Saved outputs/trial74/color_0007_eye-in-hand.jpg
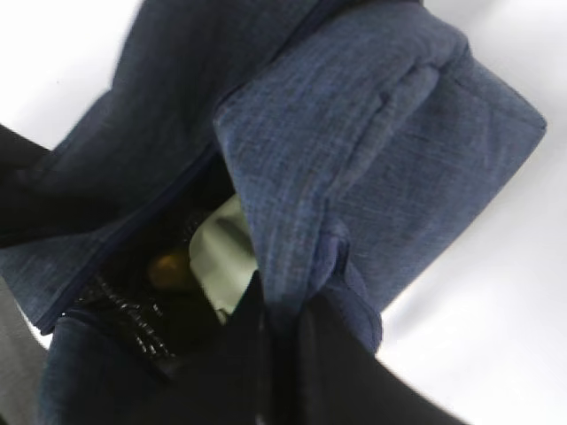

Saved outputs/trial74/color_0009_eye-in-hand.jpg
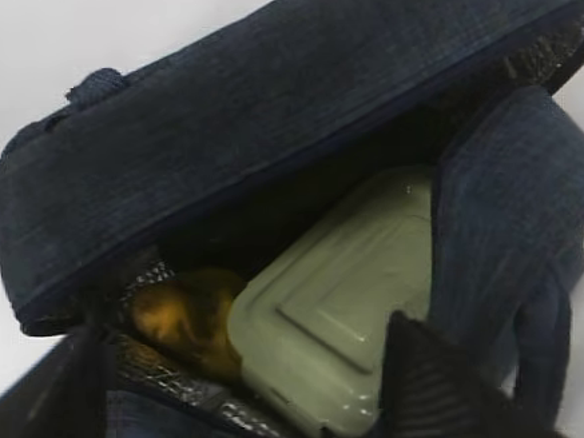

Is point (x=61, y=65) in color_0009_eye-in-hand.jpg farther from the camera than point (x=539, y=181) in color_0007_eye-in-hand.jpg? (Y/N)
Y

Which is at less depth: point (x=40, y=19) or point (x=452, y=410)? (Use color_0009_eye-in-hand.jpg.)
Point (x=452, y=410)

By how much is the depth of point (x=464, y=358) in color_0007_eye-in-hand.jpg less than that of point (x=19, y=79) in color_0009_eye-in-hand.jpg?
26.3 cm

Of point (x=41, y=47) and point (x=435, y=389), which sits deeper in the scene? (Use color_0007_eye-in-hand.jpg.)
Point (x=41, y=47)

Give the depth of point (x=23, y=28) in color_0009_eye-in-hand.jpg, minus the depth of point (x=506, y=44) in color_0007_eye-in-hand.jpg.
28.6 cm

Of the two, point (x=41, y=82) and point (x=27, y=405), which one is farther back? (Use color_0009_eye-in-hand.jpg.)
Point (x=41, y=82)

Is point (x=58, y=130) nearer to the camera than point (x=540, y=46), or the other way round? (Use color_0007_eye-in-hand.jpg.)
Point (x=540, y=46)

